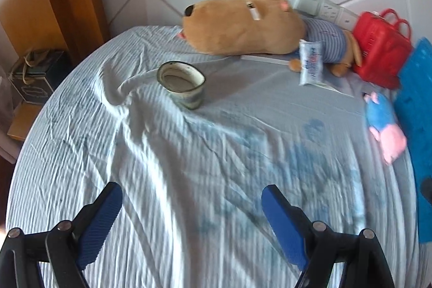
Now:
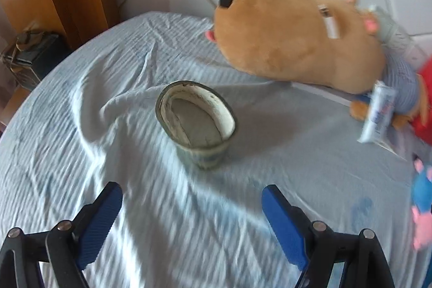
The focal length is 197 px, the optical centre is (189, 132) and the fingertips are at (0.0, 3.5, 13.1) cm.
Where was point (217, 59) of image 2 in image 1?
[188, 50]
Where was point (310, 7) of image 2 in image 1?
[240, 5]
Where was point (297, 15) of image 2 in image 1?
[232, 12]
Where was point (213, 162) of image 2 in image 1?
[196, 103]
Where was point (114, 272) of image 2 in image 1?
[143, 184]
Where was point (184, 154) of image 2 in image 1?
[177, 103]
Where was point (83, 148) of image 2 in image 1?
[109, 113]
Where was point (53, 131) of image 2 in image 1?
[83, 109]
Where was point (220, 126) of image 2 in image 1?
[195, 82]
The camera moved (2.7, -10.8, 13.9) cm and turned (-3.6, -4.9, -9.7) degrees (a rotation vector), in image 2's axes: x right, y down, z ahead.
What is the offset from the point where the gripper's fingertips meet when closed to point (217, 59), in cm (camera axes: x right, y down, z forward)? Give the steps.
In image 1: (188, 50)
Lens distortion: too large to triangulate
Depth ≈ 31.8 cm
Right of the camera ≈ 4.8 cm
Down from the camera ≈ -12.4 cm
Offset = (right, down, depth) − fingertips = (4.8, -12.4, 31.8) − (0.0, 3.5, 13.1) = (4.8, -15.9, 18.7) cm
Between the fingers? no
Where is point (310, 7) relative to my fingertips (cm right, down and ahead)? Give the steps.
In image 1: (240, 5)
Lens distortion: too large to triangulate
Depth ≈ 18.4 cm
Right of the camera ≈ 16.0 cm
Down from the camera ≈ -16.5 cm
Offset = (right, down, depth) − fingertips = (16.0, -16.5, 18.4) − (0.0, 3.5, 13.1) = (16.0, -20.0, 5.3) cm
Between the fingers? no
